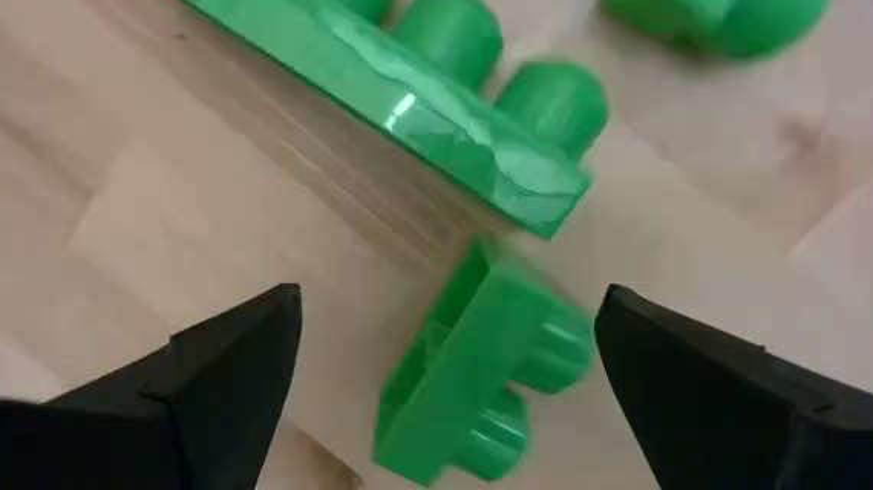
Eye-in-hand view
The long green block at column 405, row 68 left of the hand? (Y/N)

Y

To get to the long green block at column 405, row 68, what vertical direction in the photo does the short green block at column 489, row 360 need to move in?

up

